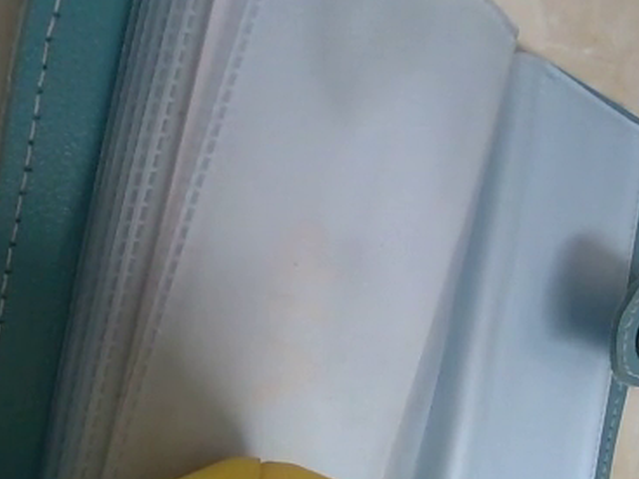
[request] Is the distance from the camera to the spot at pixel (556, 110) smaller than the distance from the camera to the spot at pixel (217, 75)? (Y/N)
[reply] N
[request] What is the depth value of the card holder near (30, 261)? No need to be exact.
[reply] 78 mm
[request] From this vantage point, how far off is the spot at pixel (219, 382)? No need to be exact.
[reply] 88 mm
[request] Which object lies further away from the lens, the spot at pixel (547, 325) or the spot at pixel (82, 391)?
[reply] The spot at pixel (547, 325)
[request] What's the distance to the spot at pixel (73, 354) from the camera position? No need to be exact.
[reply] 81 mm
